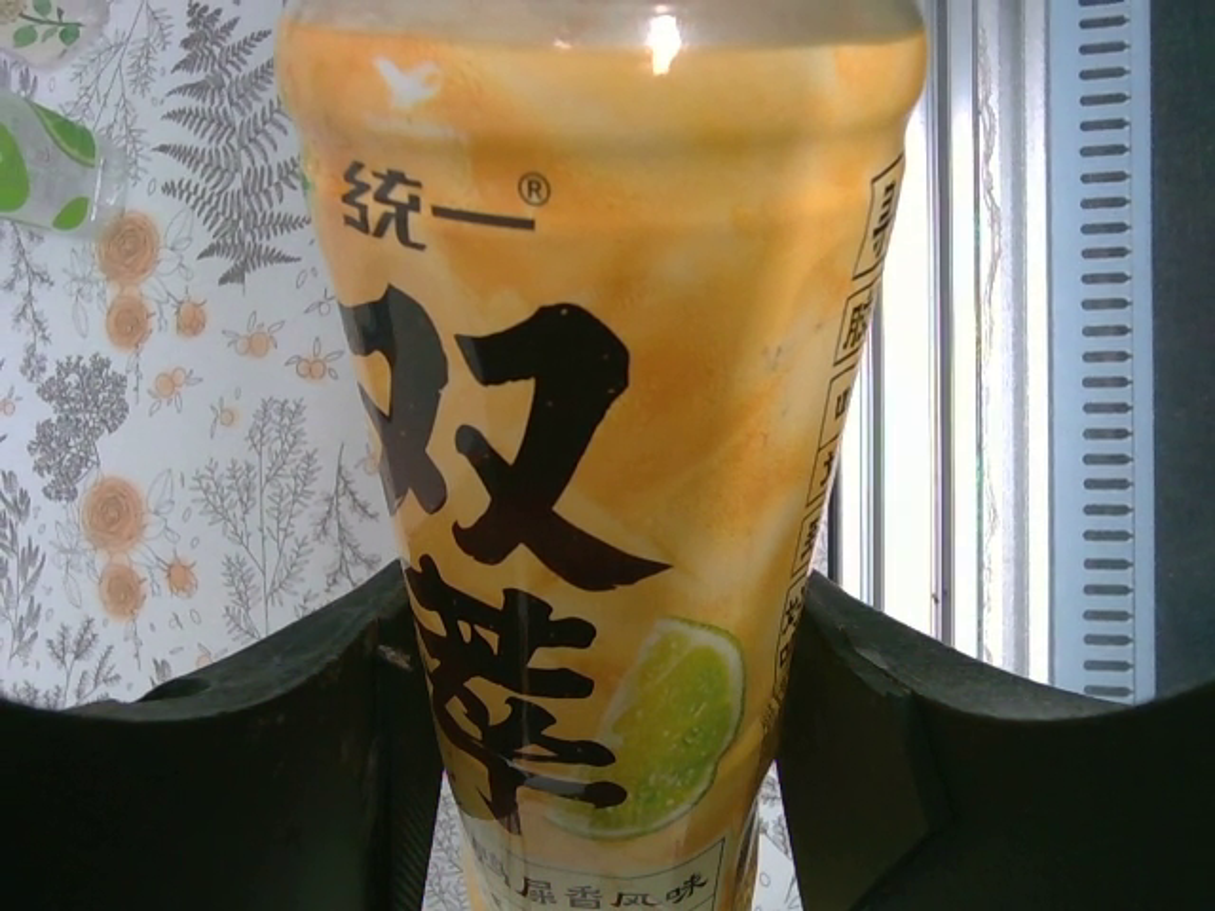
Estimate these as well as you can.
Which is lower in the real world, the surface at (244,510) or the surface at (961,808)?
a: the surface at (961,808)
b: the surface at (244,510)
b
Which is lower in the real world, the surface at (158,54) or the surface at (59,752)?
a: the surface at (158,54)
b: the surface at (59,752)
a
